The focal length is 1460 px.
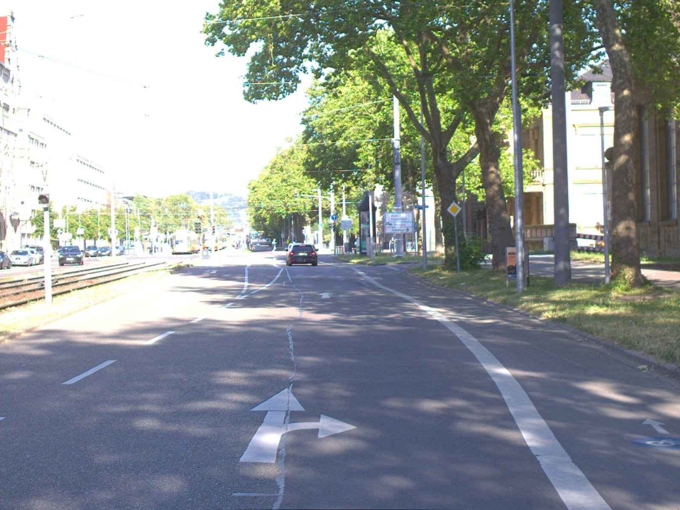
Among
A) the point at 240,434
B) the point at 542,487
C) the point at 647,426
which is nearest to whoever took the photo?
the point at 542,487

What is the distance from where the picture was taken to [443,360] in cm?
1990

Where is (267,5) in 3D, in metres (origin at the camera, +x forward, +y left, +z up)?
(44.77, 2.23, 7.63)

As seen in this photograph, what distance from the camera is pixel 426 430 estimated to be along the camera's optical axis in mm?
12590

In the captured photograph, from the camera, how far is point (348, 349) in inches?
861

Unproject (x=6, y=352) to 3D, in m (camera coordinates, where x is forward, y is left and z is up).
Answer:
(21.22, 4.87, -1.42)

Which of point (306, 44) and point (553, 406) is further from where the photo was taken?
point (306, 44)

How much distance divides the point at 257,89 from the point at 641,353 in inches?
1170

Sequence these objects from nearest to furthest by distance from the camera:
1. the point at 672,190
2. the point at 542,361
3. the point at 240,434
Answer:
the point at 240,434, the point at 542,361, the point at 672,190

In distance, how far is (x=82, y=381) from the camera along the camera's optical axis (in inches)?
658

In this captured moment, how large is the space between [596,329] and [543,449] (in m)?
13.5

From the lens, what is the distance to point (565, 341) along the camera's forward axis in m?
23.7

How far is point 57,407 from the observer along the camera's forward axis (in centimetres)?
1413

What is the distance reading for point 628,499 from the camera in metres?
9.30

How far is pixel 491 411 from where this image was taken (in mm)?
14019

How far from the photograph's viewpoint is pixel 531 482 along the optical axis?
1004 cm

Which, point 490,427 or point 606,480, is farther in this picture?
point 490,427

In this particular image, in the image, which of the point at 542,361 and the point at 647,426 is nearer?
the point at 647,426

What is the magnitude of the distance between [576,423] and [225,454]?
385cm

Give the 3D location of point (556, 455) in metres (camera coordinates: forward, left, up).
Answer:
(11.23, -1.67, -1.54)

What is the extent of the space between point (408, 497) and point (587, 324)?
17453 mm

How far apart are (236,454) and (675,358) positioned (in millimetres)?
8649

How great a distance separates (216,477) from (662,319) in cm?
1652
